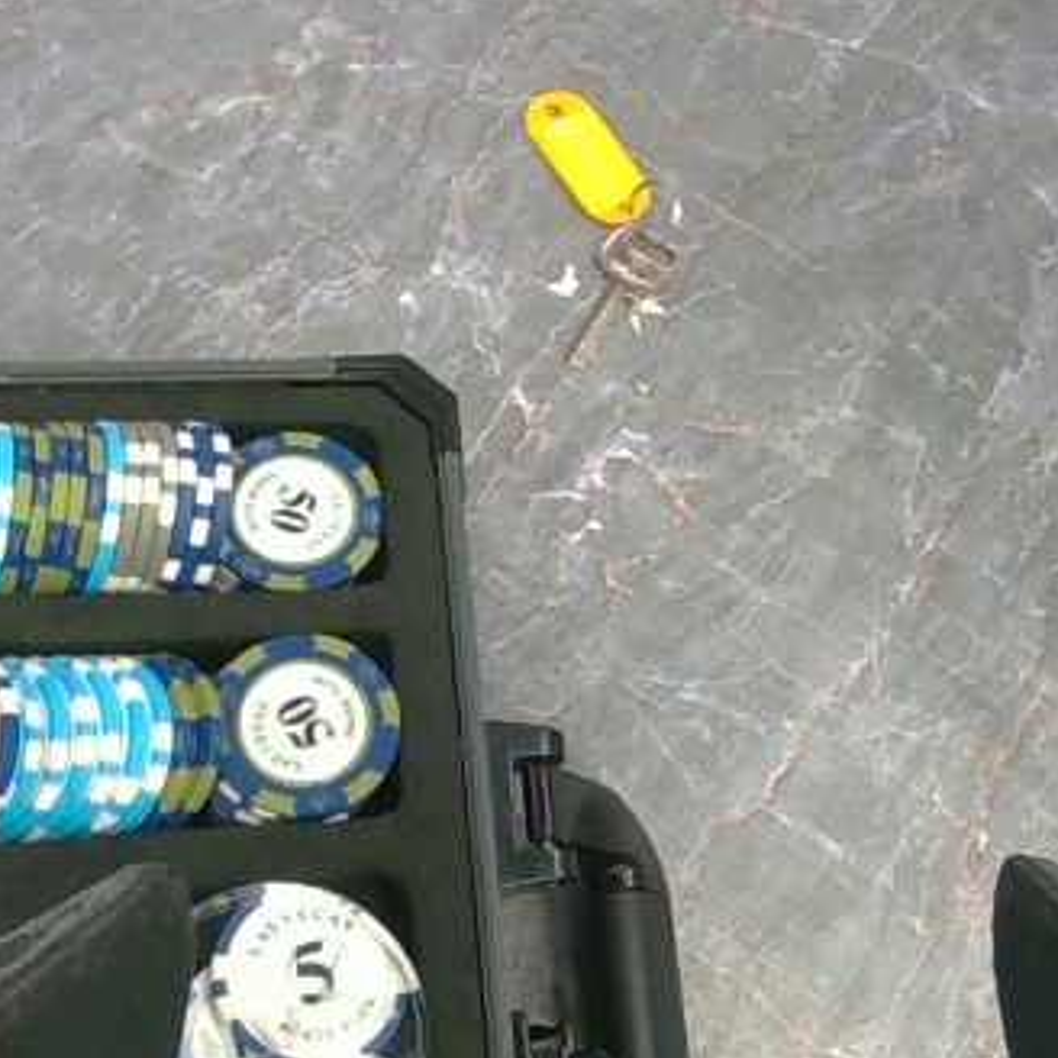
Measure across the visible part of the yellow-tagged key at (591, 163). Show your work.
Actual span ≈ 4.8 cm
Edges: (540, 94), (633, 218)
Apparent span = √((633 − 540)² + (218 − 94)²) = 155 px
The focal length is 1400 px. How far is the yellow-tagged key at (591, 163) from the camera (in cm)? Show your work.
Depth = focal length × actual span ÷ apparent span = 1400 × 4.8 ÷ 155 = 43.4 cm
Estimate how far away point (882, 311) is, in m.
0.419
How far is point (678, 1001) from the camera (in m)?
0.336
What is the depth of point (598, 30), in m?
0.430
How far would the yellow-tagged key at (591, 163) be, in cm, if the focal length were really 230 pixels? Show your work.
Depth = focal length × actual span ÷ apparent span = 230 × 4.8 ÷ 155 = 7.1 cm
